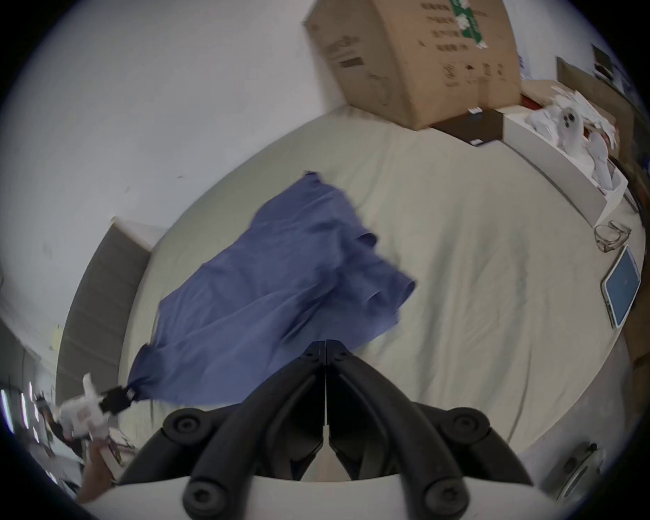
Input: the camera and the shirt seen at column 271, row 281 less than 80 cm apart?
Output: Yep.
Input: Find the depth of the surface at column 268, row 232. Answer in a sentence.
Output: Looking through the camera, the surface at column 268, row 232 is about 38.0 cm away.
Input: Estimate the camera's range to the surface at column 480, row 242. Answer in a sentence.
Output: In this image, the depth of the surface at column 480, row 242 is roughly 20.9 cm.
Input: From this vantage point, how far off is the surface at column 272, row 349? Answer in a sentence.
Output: The distance between the lens and the surface at column 272, row 349 is 25.2 cm.
